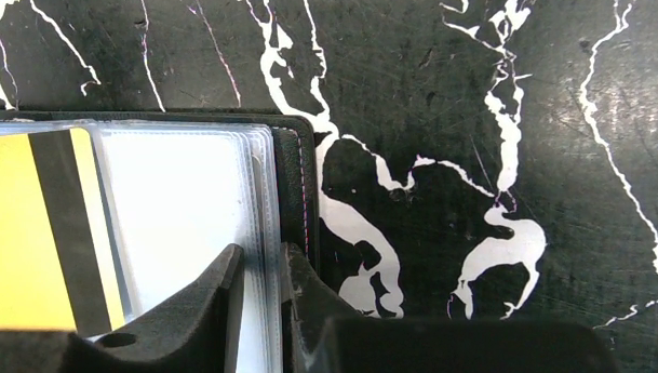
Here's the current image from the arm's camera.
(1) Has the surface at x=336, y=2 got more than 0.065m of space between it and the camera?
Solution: Yep
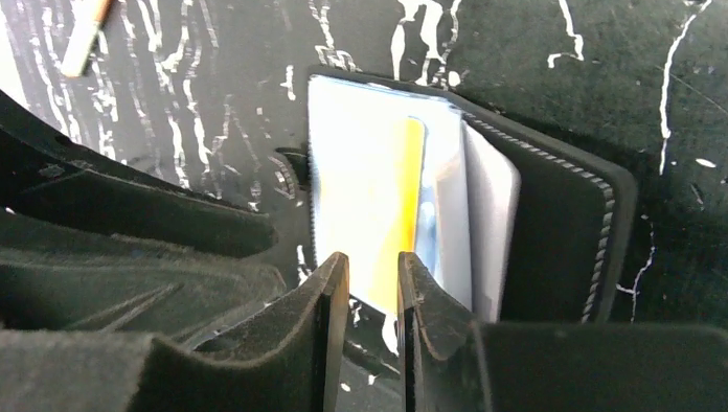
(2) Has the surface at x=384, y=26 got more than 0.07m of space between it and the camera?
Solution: Yep
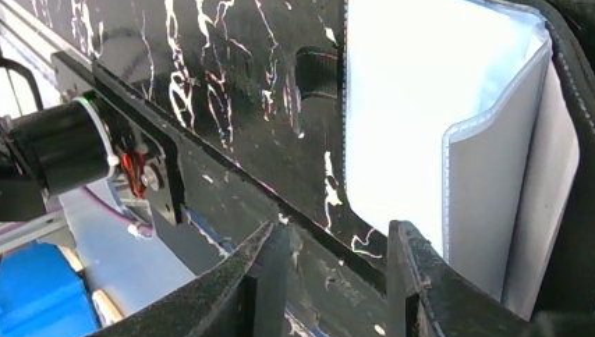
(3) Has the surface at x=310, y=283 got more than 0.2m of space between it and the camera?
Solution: Yep
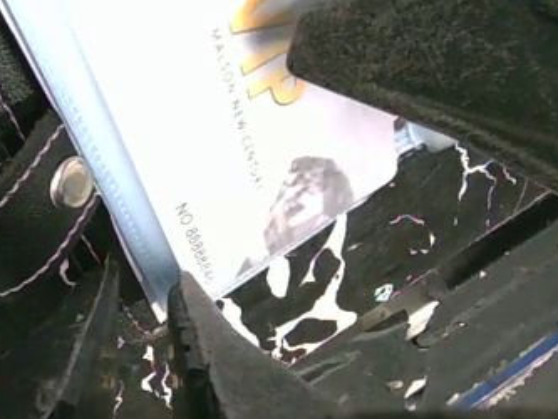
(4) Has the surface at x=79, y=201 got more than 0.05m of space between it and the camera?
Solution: Yep
